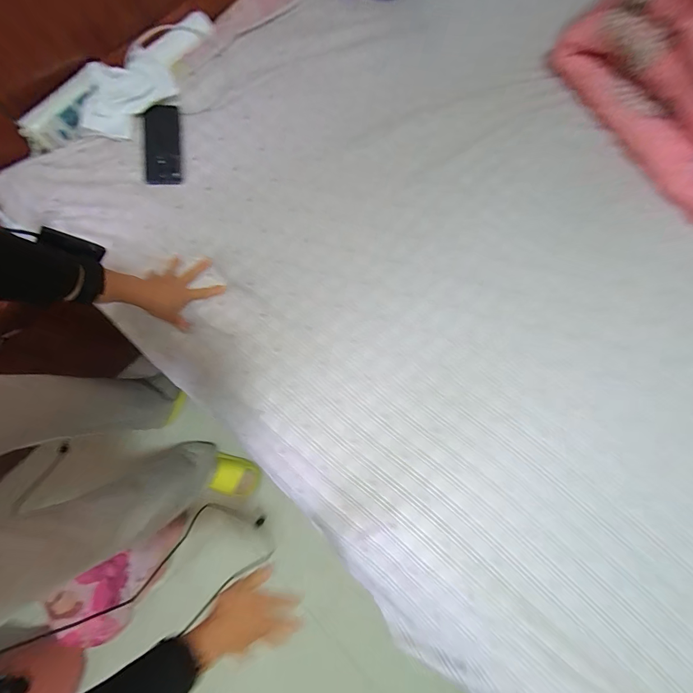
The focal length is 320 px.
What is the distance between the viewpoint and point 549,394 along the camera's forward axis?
0.54 meters

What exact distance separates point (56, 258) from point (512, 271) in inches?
27.06

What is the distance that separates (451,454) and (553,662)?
1.019ft

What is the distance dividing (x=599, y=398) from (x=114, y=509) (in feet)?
2.89

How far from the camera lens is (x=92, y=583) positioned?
0.79 m

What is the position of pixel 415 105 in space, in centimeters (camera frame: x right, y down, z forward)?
(15.6, -54.8, 72.3)

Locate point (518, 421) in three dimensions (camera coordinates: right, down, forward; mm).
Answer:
(290, 127, 536)

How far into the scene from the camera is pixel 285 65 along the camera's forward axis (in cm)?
71.6

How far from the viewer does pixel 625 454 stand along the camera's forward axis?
516 millimetres

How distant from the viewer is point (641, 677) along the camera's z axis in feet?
1.46

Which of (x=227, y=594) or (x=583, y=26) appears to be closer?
(x=227, y=594)

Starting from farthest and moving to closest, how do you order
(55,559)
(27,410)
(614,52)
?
(614,52) → (27,410) → (55,559)

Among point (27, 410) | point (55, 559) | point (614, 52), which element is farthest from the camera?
point (614, 52)

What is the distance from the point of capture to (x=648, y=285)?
0.58 metres

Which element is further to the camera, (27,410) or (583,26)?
(583,26)

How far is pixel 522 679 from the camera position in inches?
18.15

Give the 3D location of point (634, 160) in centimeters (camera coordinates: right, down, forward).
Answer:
(57.1, -36.9, 63.2)

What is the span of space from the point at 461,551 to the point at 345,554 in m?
0.20

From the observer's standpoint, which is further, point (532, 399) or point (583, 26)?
point (583, 26)

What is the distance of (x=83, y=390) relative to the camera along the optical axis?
2.099 ft

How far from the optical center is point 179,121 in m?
0.66

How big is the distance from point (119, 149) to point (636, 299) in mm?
1022

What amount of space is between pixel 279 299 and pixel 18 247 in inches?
13.41
